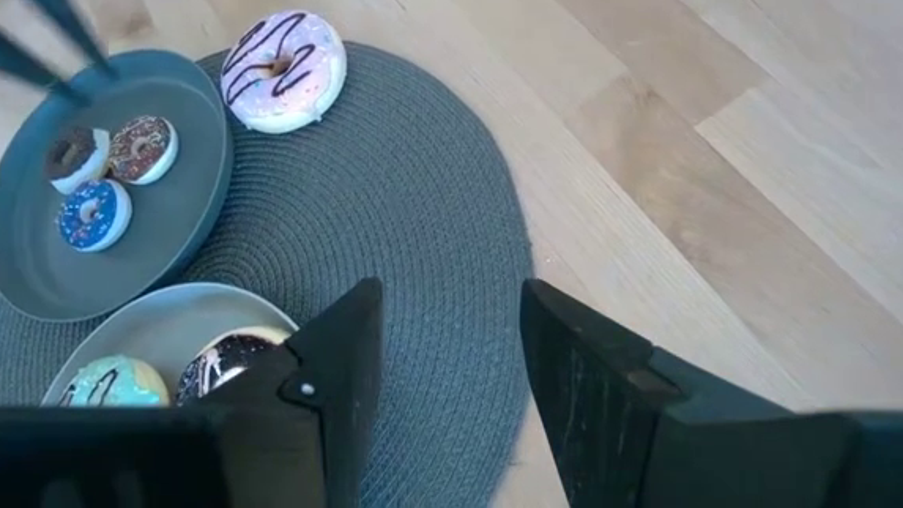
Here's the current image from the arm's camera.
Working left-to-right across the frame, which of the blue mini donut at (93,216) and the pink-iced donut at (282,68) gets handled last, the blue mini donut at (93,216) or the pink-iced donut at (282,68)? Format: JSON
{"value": "the pink-iced donut"}
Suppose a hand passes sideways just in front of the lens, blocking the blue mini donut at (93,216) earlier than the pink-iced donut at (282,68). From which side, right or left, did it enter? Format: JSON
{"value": "left"}
